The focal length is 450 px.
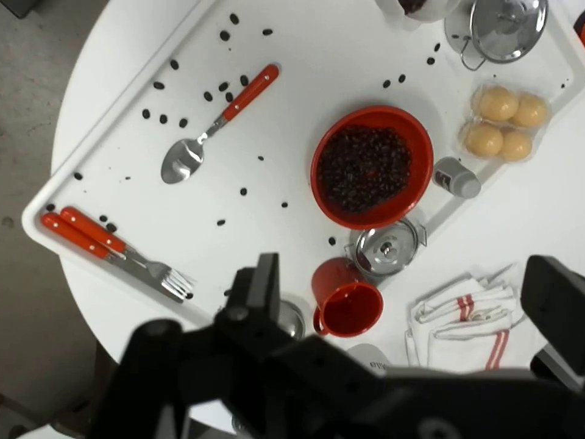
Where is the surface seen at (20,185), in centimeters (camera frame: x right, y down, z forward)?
(-77.4, -9.8, 131.4)

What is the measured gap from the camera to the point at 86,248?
0.591m

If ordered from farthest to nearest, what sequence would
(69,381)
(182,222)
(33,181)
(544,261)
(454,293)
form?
(69,381) → (33,181) → (454,293) → (182,222) → (544,261)

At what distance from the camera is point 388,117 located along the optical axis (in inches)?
22.12

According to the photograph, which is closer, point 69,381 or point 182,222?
point 182,222

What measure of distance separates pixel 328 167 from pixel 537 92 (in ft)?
1.082

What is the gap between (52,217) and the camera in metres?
0.564

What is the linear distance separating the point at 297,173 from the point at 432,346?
41.7 centimetres

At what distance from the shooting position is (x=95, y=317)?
65.1cm

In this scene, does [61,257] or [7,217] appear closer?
[61,257]

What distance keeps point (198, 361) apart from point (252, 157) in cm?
49.6

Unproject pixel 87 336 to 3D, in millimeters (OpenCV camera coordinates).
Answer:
(-707, 406, 1583)

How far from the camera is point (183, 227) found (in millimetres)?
616

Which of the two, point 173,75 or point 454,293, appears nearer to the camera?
point 173,75

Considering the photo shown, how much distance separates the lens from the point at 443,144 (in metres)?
0.639

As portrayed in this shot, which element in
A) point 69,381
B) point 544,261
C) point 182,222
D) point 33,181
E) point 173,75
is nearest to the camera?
point 544,261

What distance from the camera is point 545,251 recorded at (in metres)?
0.775

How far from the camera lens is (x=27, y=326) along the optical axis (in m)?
1.516

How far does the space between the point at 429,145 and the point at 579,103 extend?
0.280 metres

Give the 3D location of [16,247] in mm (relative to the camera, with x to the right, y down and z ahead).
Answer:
(-831, 86, 1392)

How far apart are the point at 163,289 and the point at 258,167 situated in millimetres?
223

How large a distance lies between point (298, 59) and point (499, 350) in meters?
0.647

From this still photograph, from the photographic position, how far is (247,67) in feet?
1.769
